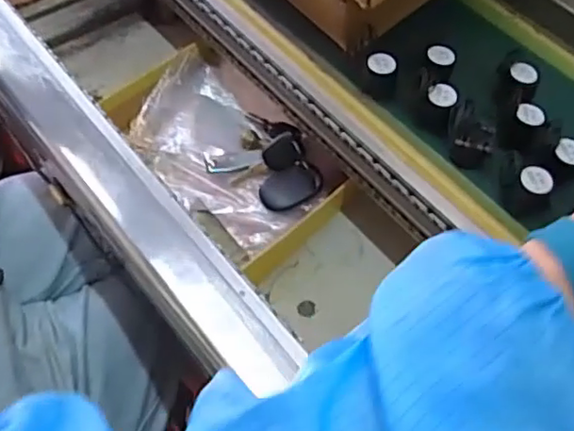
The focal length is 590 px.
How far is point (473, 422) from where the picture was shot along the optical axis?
0.201 meters

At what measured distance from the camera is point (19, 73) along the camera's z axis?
47.0 cm

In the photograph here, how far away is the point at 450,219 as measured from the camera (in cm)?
40.0

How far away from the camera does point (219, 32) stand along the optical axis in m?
0.529

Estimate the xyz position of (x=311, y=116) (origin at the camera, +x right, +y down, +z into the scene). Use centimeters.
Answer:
(2.1, -7.9, 47.0)

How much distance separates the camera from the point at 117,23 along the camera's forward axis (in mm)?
670

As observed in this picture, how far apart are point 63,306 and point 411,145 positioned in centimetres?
35.5

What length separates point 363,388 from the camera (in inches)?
8.34

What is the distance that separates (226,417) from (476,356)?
0.296ft

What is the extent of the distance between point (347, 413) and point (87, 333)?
1.296ft

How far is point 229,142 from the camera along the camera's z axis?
566mm

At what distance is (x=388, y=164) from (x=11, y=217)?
0.373 meters

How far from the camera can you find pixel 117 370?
0.548 m

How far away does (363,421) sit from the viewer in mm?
207

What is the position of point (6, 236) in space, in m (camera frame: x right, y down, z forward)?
(-0.262, 0.020, 0.576)

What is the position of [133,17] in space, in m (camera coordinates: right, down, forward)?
(-0.169, -0.221, 0.677)
